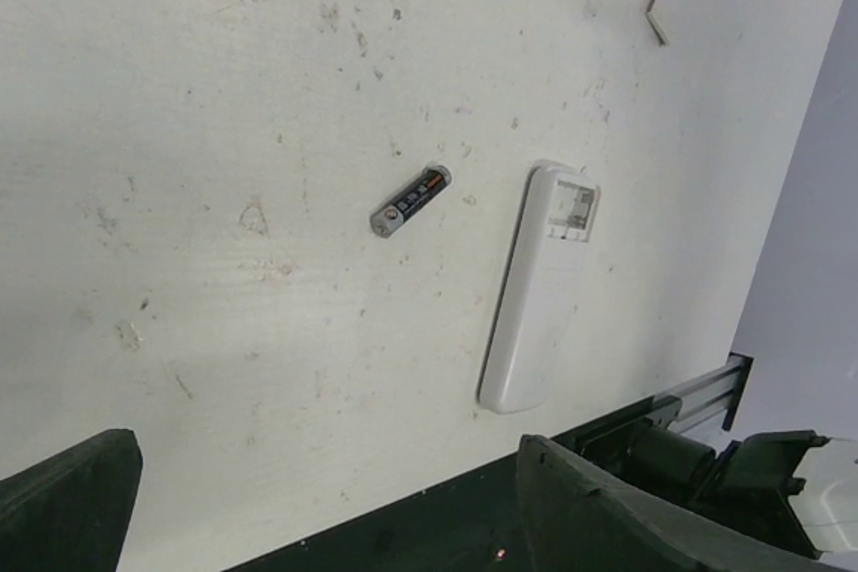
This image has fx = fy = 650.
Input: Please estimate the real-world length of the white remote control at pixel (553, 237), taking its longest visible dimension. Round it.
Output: 13 centimeters
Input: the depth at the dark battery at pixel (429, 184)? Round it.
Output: 27 centimeters
